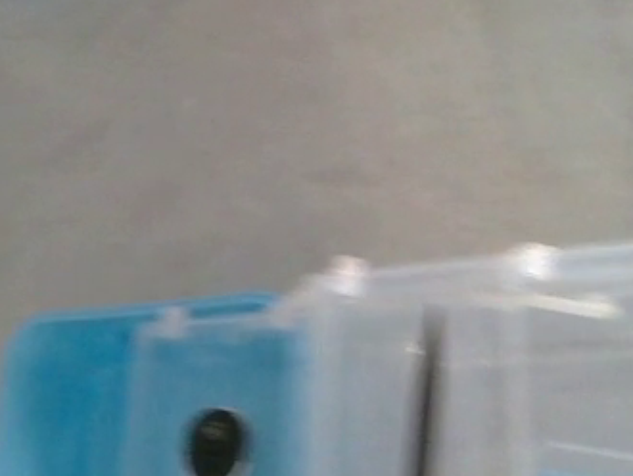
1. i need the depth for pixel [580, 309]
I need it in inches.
13.5
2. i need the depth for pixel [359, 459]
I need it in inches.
10.6
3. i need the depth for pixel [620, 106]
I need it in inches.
14.7
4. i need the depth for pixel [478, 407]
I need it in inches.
13.3
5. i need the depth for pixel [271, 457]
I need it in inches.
11.1
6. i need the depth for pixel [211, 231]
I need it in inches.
16.7
